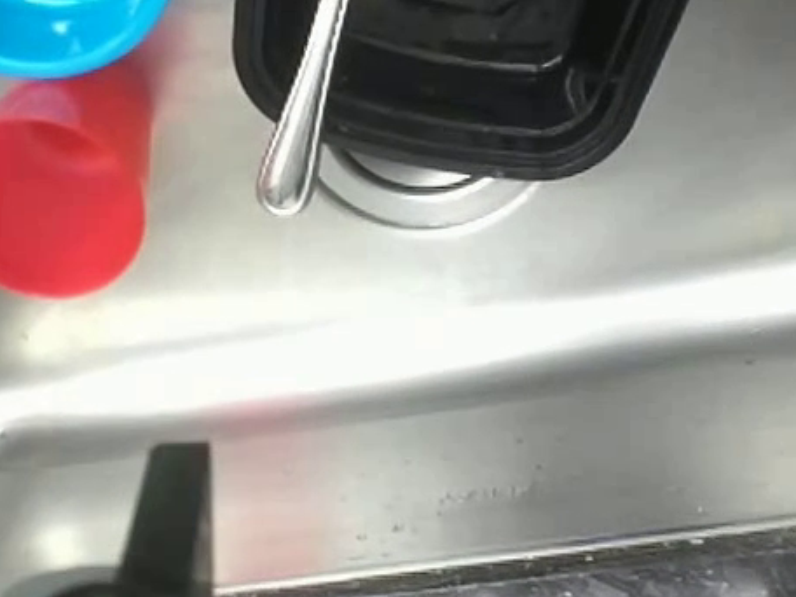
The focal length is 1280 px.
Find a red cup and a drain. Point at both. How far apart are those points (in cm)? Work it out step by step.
Red cup: at (41, 185), depth ≈ 47.0 cm
Drain: at (412, 198), depth ≈ 55.0 cm
Difference across the image ≈ 14.1 cm
Depth difference = 55.0 - 47.0 = 8.0 cm
Distance = √(difference across the image² + depth difference²) = √(14.1² + 8.0²) = 16.2 cm
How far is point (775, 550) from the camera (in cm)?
46.7
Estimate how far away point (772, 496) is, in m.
0.48
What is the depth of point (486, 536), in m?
0.50
